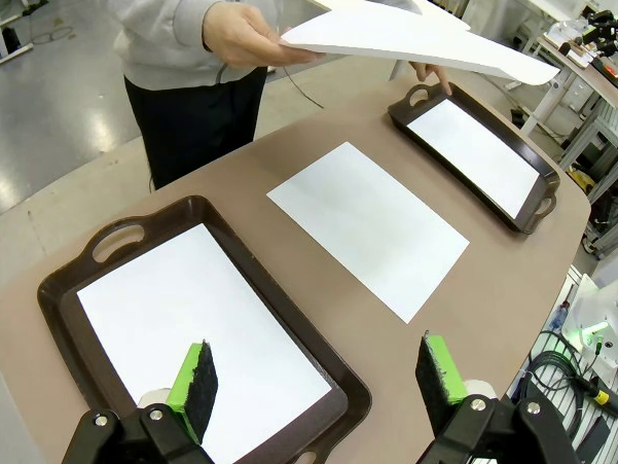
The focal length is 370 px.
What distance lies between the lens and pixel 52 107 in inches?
70.77

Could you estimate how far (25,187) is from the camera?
147.4 centimetres

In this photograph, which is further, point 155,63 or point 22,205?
point 22,205

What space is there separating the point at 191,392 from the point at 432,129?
78.0 centimetres

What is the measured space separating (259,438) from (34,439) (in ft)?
0.987

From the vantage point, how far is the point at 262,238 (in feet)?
1.795

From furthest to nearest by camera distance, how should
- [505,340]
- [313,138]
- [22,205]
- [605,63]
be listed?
[605,63], [22,205], [313,138], [505,340]

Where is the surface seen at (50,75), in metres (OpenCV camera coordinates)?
(-1.783, -1.087, 1.961)

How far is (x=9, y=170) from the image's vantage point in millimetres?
1509

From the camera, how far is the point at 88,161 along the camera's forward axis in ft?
5.354

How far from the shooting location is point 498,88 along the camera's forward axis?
286.9cm

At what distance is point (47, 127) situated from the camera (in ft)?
5.606

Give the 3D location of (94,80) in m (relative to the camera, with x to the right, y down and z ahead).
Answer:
(-1.386, -0.981, 1.977)

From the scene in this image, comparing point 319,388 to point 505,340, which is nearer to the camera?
point 319,388

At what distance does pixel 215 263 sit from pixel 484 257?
45.3 centimetres

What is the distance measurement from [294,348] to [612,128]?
2.156m

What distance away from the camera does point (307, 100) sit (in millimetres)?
2212

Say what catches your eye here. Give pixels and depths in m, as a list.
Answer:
- floor (82, 127): 1.744 m
